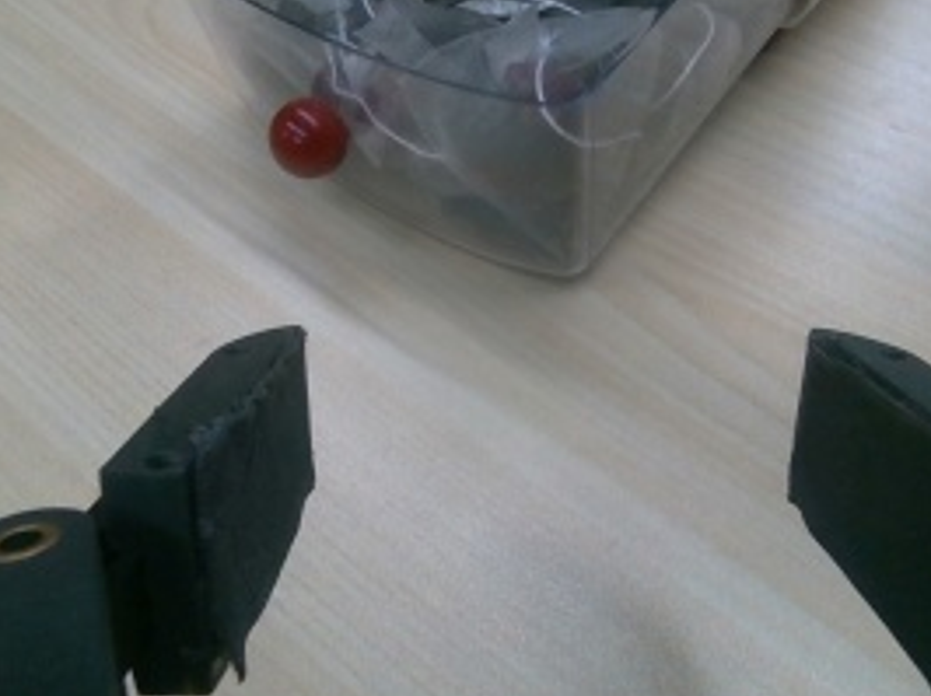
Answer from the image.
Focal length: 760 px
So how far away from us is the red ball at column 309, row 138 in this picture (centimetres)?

It's 16.2 cm away.

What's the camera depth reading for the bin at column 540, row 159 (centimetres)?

The depth is 14.3 cm.

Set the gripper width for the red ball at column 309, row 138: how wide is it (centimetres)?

Looks like 1.6 cm.

